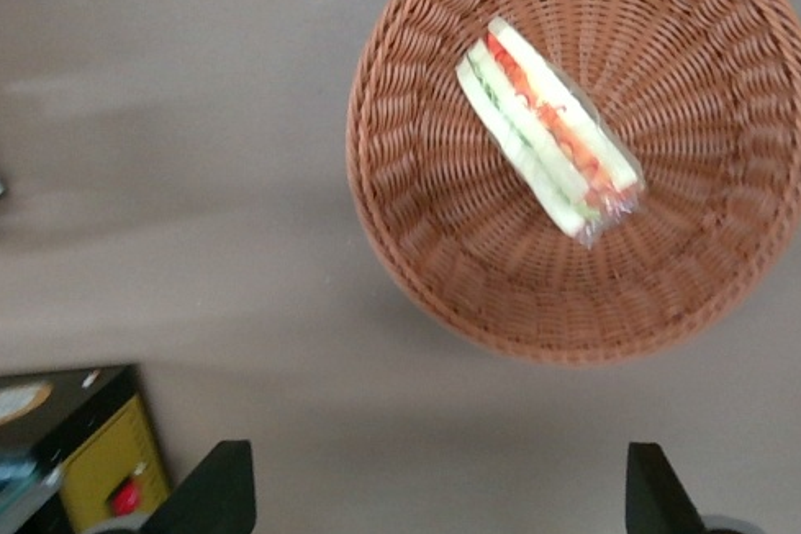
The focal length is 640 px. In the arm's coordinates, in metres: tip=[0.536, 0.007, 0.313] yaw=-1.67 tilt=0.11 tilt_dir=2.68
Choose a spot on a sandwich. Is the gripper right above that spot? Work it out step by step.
Sandwich: at (546, 128)
Going straight down, the gripper lands at: (489, 207)
Gap right in the image ≈ 0.036 m
Gap up in the image ≈ 0.063 m
Image right, in the arm's axes = (cos(yaw), sin(yaw)) = (cos(-1.67), sin(-1.67)) = (-0.099, -0.995)
Image up, in the arm's axes = (-sin(yaw), cos(yaw)) = (0.995, -0.099)
Move = gap right * image right + gap up * image up = 0.036 * (-0.099, -0.995) + 0.063 * (0.995, -0.099) = (0.059, -0.042) m
Target = tip + move = (0.536, 0.007) + (0.059, -0.042) = (0.595, -0.035) m
Length of the move = sqrt(0.059^2 + (-0.042)^2) = 0.072 m
Lined up (within 0.02 m)? 0.072 >= 0.02, so no
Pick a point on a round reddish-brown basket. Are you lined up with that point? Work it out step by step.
Round reddish-brown basket: at (701, 61)
Going straight down, the gripper lands at: (489, 207)
Gap right in the image ≈ 0.141 m
Gap up in the image ≈ 0.098 m
Image right, in the arm's axes = (cos(yaw), sin(yaw)) = (cos(-1.67), sin(-1.67)) = (-0.099, -0.995)
Image up, in the arm's axes = (-sin(yaw), cos(yaw)) = (0.995, -0.099)
Move = gap right * image right + gap up * image up = 0.141 * (-0.099, -0.995) + 0.098 * (0.995, -0.099) = (0.084, -0.150) m
Target = tip + move = (0.536, 0.007) + (0.084, -0.150) = (0.620, -0.143) m
Length of the move = sqrt(0.084^2 + (-0.150)^2) = 0.172 m
Lined up (within 0.02 m)? 0.172 >= 0.02, so no
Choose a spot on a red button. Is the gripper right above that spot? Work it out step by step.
Red button: at (125, 503)
Going straight down, the gripper lands at: (489, 207)
Gap right in the image ≈ -0.278 m
Gap up in the image ≈ -0.218 m
Image right, in the arm's axes = (cos(yaw), sin(yaw)) = (cos(-1.67), sin(-1.67)) = (-0.099, -0.995)
Image up, in the arm's axes = (-sin(yaw), cos(yaw)) = (0.995, -0.099)
Move = gap right * image right + gap up * image up = -0.278 * (-0.099, -0.995) + (-0.218) * (0.995, -0.099) = (-0.189, 0.298) m
Target = tip + move = (0.536, 0.007) + (-0.189, 0.298) = (0.347, 0.305) m
Length of the move = sqrt((-0.189)^2 + 0.298^2) = 0.353 m
Lined up (within 0.02 m)? 0.353 >= 0.02, so no
